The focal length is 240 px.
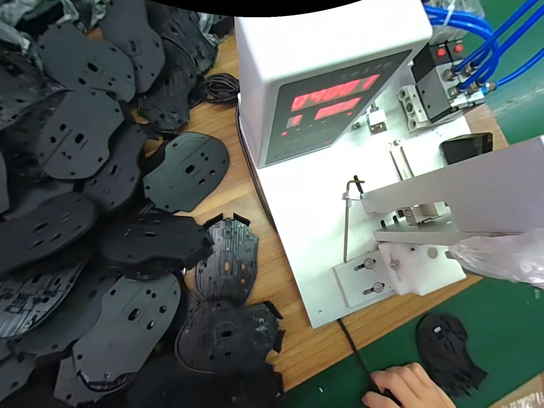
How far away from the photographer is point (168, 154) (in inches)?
11.67

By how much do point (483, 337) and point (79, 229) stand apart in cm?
56.7

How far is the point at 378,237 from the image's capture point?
30.7cm

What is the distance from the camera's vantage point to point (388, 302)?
0.328 meters

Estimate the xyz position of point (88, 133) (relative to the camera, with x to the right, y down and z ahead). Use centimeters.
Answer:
(-21.7, -8.3, 28.8)

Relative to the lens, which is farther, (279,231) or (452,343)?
(452,343)

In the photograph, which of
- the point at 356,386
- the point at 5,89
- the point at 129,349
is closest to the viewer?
the point at 129,349

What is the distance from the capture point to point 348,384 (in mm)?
340

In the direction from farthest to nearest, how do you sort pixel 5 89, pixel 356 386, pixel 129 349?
pixel 356 386 → pixel 5 89 → pixel 129 349

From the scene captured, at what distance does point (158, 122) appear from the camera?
33.0cm

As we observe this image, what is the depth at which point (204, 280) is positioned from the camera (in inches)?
12.14

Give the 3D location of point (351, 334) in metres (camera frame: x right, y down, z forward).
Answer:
(0.105, 0.173, 0.322)

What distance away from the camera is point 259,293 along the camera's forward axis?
31.4 cm

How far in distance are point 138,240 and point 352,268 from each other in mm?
252

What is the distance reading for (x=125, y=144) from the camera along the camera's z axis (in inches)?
11.28

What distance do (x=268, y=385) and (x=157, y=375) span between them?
132 mm

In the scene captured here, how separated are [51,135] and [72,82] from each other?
0.228 feet

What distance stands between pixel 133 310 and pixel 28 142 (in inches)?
9.13

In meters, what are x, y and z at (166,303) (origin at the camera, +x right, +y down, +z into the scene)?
(-0.120, 0.113, 0.277)

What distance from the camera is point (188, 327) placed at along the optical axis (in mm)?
277

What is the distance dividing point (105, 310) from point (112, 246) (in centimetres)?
6.7

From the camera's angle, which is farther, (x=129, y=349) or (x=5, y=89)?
(x=5, y=89)

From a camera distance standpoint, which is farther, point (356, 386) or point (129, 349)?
point (356, 386)
